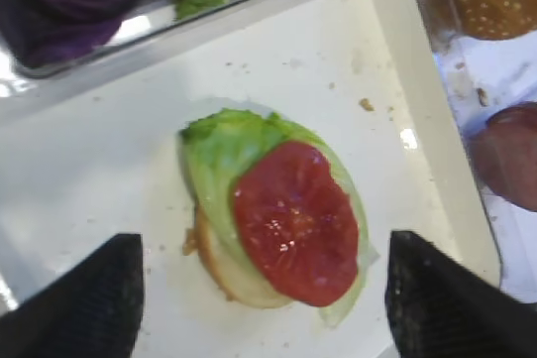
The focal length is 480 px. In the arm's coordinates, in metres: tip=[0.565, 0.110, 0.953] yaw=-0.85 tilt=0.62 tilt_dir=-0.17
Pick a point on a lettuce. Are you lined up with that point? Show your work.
Lettuce: at (216, 148)
Going straight down, the gripper lands at: (138, 215)
Error right in the picture ≈ 0.029 m
Error up in the picture ≈ 0.030 m
Picture right, in the arm's axes = (cos(yaw), sin(yaw)) = (cos(-0.85), sin(-0.85)) = (0.660, -0.751)
Picture up, in the arm's axes = (-sin(yaw), cos(yaw)) = (0.751, 0.660)
Move = error right · picture right + error up · picture up = 0.029 · (0.660, -0.751) + 0.030 · (0.751, 0.660) = (0.042, -0.002) m
Target = tip + move = (0.565, 0.110) + (0.042, -0.002) = (0.607, 0.108) m
Distance to move = √(0.042² + (-0.002)²) = 0.042 m
Lined up (within 0.02 m)? 0.042 ≥ 0.02, so no
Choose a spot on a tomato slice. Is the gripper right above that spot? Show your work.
Tomato slice: at (294, 221)
Going straight down, the gripper lands at: (138, 215)
Error right in the picture ≈ 0.063 m
Error up in the picture ≈ -0.004 m
Picture right, in the arm's axes = (cos(yaw), sin(yaw)) = (cos(-0.85), sin(-0.85)) = (0.660, -0.751)
Picture up, in the arm's axes = (-sin(yaw), cos(yaw)) = (0.751, 0.660)
Move = error right · picture right + error up · picture up = 0.063 · (0.660, -0.751) + (-0.004) · (0.751, 0.660) = (0.039, -0.050) m
Target = tip + move = (0.565, 0.110) + (0.039, -0.050) = (0.604, 0.060) m
Distance to move = √(0.039² + (-0.050)²) = 0.063 m
Lined up (within 0.02 m)? 0.063 ≥ 0.02, so no
